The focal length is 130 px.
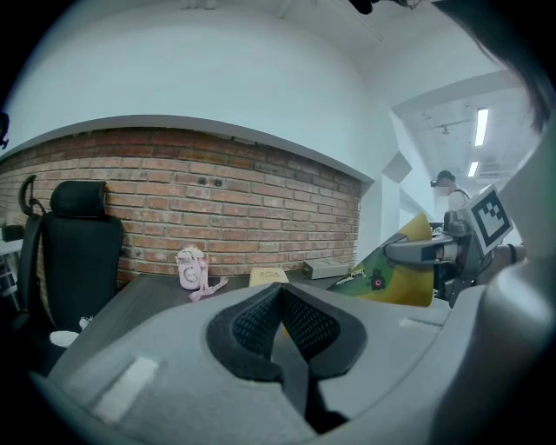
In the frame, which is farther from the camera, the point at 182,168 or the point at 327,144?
the point at 327,144

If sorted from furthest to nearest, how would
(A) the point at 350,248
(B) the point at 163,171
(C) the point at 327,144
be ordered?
(A) the point at 350,248, (C) the point at 327,144, (B) the point at 163,171

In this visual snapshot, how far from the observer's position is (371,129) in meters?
0.862

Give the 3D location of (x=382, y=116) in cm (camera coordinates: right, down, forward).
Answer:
(86.0, -87.6, 75.6)

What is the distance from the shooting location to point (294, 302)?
3.17 inches

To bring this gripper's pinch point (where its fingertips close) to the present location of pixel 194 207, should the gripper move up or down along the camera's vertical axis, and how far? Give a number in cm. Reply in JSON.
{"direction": "up", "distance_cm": 11.0}

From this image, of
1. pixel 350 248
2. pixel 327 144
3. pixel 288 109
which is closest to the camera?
pixel 288 109

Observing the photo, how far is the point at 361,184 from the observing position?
100.5 centimetres

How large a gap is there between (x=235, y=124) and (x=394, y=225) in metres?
1.378

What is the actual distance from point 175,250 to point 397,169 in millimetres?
1562

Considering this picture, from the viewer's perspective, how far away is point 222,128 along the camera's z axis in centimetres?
46.4

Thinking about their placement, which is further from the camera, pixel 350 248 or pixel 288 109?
pixel 350 248

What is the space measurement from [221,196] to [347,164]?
74.4cm

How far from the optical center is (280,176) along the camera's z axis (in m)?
0.689

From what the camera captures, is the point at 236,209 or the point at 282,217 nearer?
the point at 236,209

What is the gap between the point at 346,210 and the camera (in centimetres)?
92.7

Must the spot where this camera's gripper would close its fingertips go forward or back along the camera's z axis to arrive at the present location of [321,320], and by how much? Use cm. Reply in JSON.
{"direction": "back", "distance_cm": 5.0}

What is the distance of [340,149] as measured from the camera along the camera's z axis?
689mm

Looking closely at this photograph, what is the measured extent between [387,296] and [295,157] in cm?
75.4

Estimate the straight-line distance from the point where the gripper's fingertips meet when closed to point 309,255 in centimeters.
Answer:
72.7

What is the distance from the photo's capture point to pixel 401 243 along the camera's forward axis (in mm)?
162

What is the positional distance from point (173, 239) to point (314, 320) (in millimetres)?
650

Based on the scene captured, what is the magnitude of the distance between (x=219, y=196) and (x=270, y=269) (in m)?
0.428

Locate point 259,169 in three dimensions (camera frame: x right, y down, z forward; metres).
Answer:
(-0.107, -0.256, 0.639)

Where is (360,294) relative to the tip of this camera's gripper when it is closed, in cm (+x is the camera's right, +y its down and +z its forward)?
(12.4, 7.0, 7.1)

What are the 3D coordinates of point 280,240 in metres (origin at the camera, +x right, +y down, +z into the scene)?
(-0.001, 0.110, 0.704)

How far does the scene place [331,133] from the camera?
655 mm
